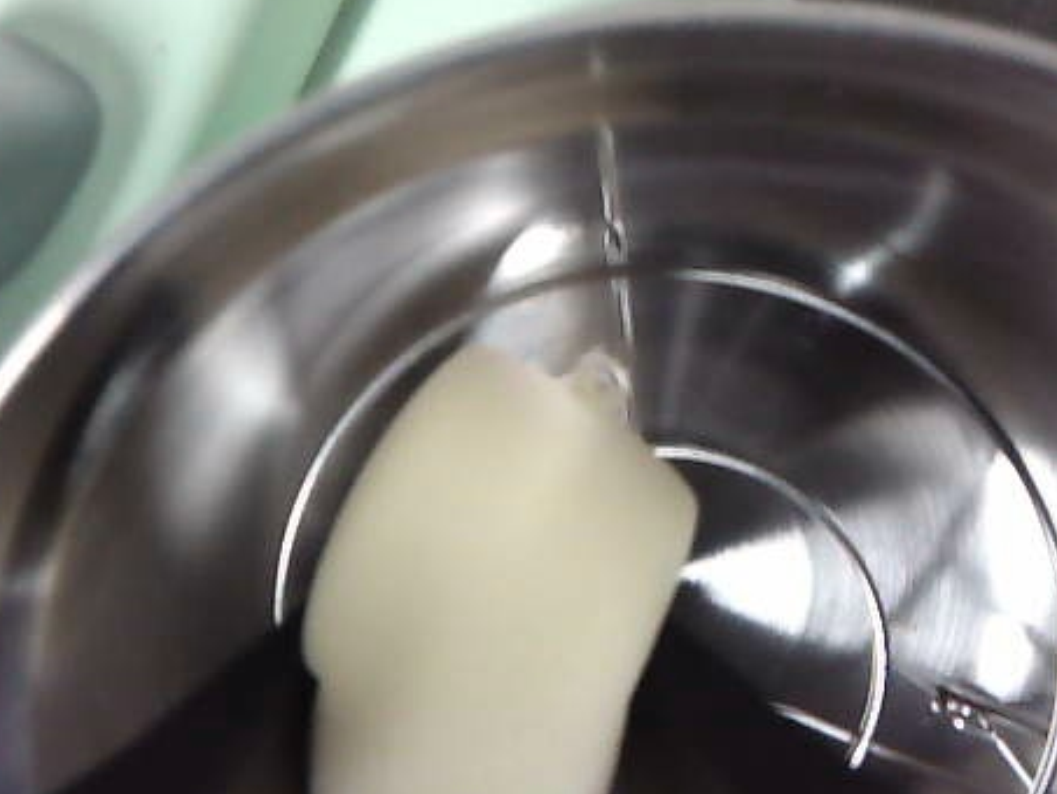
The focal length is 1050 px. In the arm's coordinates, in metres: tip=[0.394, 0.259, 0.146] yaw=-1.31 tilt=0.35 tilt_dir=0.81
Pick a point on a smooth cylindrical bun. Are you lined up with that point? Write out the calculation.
Smooth cylindrical bun: at (484, 666)
Spot straight below the gripper: (477, 623)
Error right in the picture ≈ 0.006 m
Error up in the picture ≈ 0.006 m, ignoring height (the point only appears below the landing spot because of the viewpoint)
Picture right, in the arm's axes = (cos(yaw), sin(yaw)) = (cos(-1.31), sin(-1.31)) = (0.258, -0.966)
Picture up, in the arm's axes = (-sin(yaw), cos(yaw)) = (0.966, 0.258)
Move = error right × picture right + error up × picture up = 0.006 × (0.258, -0.966) + 0.006 × (0.966, 0.258) = (0.007, -0.004) m
Goal = tip + move = (0.394, 0.259) + (0.007, -0.004) = (0.401, 0.255) m
Distance to move = √(0.007² + (-0.004)²) = 0.008 m
Lined up (within 0.02 m)? 0.008 < 0.02, so yes
